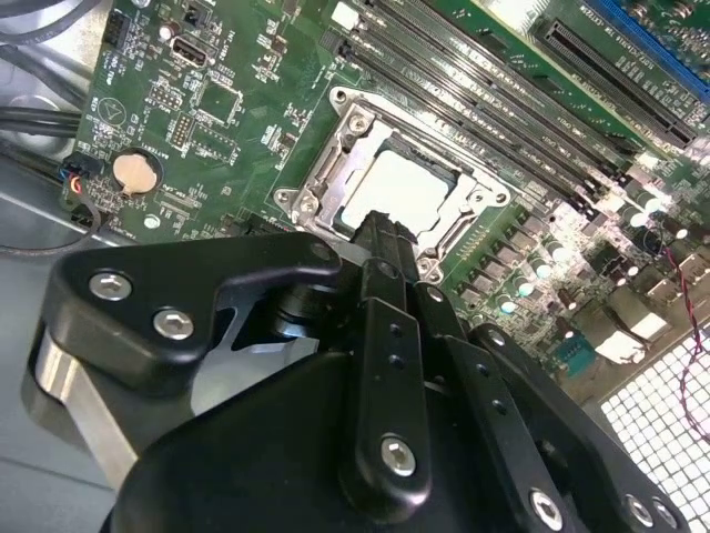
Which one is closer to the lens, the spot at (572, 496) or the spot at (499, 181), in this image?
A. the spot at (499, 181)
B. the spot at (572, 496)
B
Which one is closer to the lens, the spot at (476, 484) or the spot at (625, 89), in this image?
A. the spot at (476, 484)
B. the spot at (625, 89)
A
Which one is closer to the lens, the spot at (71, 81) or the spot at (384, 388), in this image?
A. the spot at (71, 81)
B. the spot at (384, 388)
B
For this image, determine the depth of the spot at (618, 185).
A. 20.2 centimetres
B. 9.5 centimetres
A
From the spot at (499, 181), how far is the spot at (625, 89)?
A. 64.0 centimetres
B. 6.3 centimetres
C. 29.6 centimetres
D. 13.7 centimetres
B
